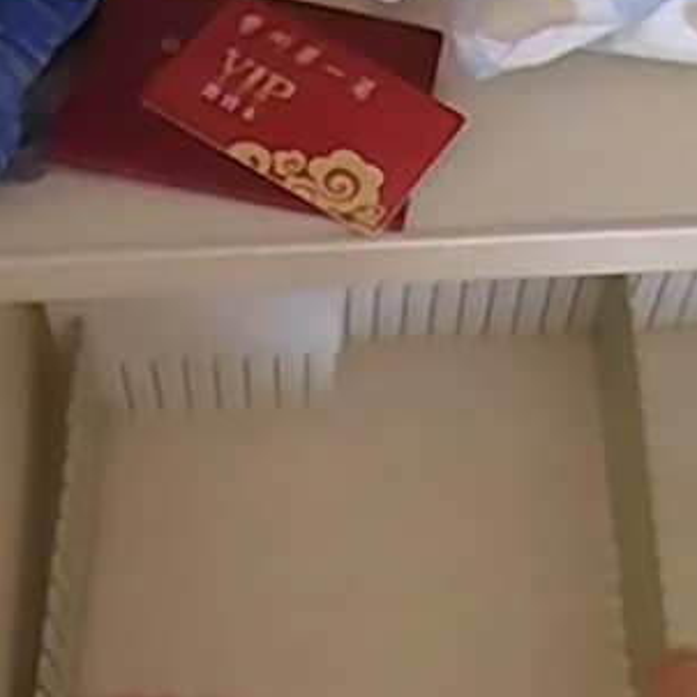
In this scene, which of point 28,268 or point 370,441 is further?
point 370,441

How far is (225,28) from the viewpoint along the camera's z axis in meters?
0.416

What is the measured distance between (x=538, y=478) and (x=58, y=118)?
0.892 ft

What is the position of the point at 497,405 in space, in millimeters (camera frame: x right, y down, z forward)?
(66, 25, 593)

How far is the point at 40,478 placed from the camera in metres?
0.473

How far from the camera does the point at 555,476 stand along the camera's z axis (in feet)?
1.886

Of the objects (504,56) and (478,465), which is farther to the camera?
(478,465)

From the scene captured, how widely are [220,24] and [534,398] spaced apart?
0.248 metres

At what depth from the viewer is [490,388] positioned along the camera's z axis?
59.8cm

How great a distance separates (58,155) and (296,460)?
0.216m

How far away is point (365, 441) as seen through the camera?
0.584 m

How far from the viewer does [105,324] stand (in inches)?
20.87

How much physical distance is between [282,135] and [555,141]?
85mm

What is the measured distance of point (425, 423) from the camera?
1.937 feet

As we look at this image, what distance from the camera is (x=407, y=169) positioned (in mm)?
398

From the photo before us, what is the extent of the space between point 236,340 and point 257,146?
0.160 m

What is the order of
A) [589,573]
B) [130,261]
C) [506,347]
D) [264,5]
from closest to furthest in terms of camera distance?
[130,261] < [264,5] < [589,573] < [506,347]

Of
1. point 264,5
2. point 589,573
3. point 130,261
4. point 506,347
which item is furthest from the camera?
point 506,347

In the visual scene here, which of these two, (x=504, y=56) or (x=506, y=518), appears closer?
(x=504, y=56)

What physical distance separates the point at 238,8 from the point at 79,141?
0.068m

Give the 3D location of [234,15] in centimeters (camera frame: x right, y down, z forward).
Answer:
(-3.6, -10.4, 42.1)

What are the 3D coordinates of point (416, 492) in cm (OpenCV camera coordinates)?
(2.9, 6.2, 57.1)

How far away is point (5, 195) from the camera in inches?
15.65
